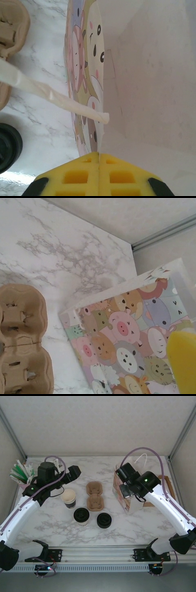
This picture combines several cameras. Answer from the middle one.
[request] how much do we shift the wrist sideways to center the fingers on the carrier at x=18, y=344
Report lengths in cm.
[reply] 9.2 cm left, more or less.
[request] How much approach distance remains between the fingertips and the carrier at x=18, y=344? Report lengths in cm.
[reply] About 15.3 cm along the axis.
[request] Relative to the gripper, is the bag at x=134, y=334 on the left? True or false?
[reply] false
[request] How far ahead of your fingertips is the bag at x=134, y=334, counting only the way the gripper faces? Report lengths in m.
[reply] That'd be 0.175 m.
